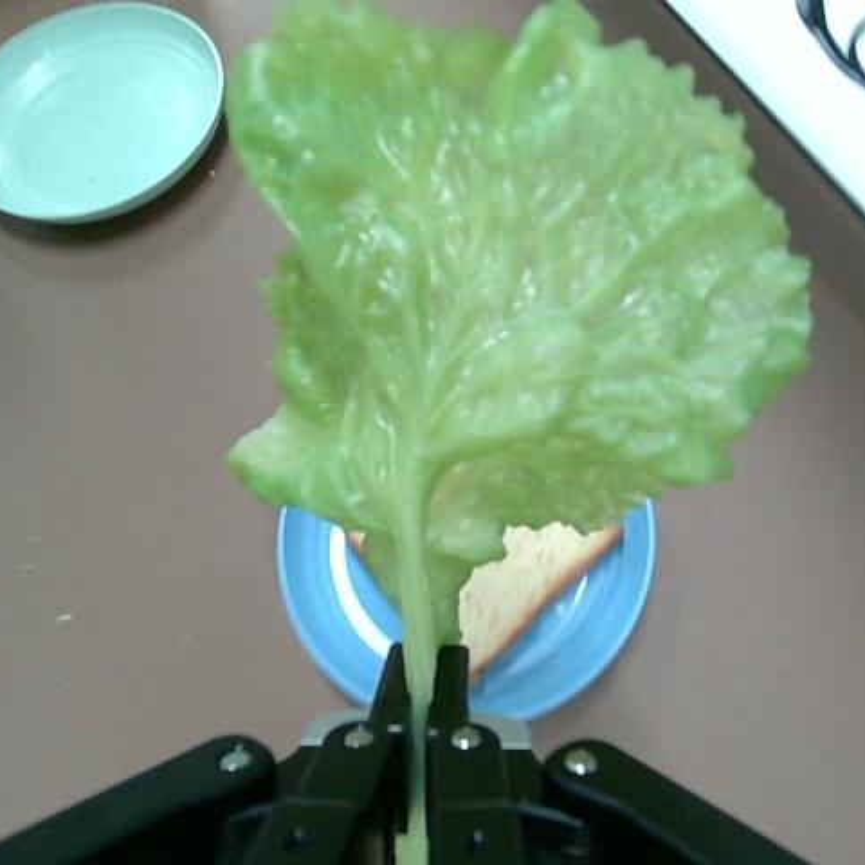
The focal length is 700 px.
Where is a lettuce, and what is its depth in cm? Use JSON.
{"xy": [536, 296], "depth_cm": 12.1}
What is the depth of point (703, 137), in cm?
11.5
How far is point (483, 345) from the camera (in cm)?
12.2
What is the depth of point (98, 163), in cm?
50.5
